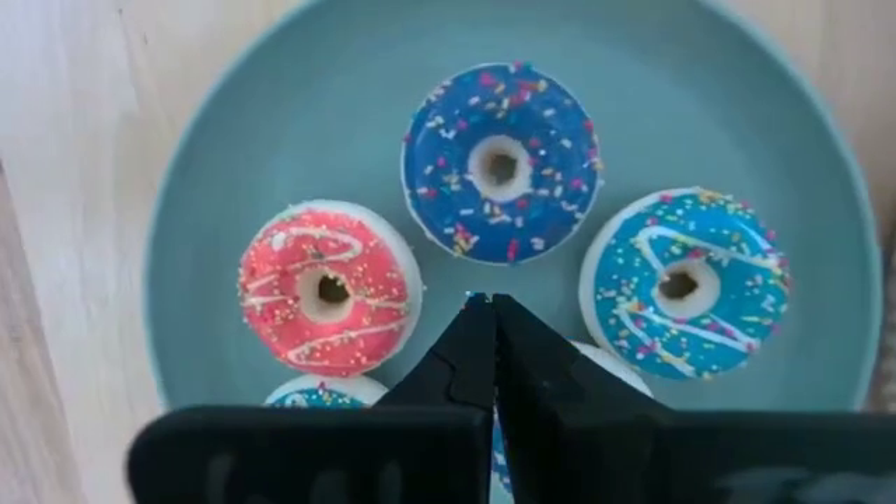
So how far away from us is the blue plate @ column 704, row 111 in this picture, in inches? 4.4 in
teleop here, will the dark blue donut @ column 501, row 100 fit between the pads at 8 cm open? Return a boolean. true
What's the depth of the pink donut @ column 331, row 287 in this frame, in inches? 4.7 in
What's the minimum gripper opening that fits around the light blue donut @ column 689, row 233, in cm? 4.6 cm
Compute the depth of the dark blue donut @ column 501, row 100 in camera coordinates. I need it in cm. 9.9 cm
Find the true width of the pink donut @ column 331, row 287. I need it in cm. 4.4 cm
